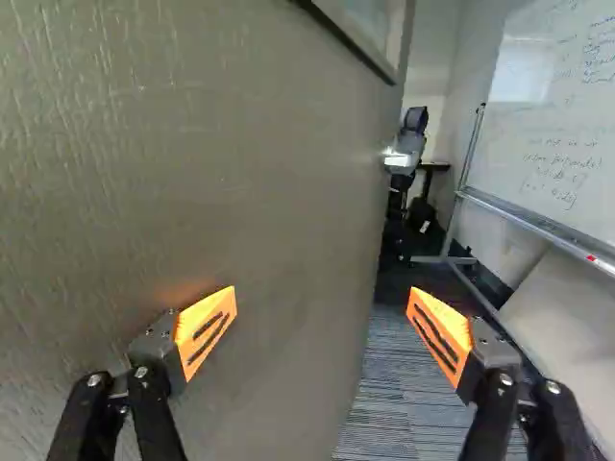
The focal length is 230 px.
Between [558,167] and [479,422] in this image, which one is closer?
[479,422]

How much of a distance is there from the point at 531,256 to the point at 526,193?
1.416ft

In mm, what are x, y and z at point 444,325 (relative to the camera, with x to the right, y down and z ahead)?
(73, 49, 130)

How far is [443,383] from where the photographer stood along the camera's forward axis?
1035 millimetres

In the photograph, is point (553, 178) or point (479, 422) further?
point (553, 178)

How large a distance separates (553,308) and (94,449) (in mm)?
1651

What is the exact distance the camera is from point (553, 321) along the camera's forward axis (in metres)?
1.105

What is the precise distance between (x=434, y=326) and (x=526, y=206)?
1.417m

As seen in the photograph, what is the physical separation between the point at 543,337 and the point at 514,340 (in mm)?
161

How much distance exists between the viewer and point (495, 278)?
160.6 cm

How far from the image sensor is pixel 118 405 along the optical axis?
0.325 feet

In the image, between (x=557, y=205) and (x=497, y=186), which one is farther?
(x=497, y=186)

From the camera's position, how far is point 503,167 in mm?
1300

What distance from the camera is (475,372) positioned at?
109 mm

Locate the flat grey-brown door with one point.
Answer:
(280, 192)

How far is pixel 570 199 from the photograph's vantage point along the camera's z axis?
0.915m

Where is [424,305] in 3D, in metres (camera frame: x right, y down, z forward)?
(0.073, 0.045, 0.154)

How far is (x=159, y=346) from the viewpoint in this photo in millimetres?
105
